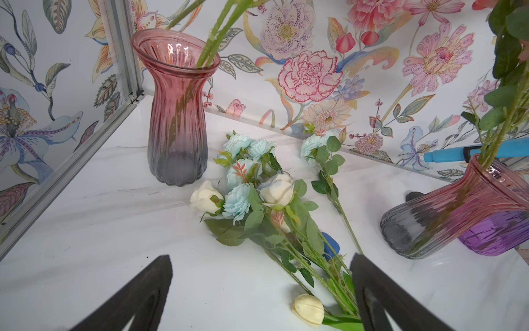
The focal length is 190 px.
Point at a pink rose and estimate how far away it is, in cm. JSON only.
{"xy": [309, 79], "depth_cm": 48.6}
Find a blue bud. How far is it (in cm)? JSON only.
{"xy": [329, 254], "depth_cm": 31.5}
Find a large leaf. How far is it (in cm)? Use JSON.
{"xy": [57, 13], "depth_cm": 28.9}
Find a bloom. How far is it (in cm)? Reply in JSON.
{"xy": [443, 52], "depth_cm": 43.3}
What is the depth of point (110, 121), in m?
0.43
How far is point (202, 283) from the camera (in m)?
0.26
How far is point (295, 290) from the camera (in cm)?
29.3
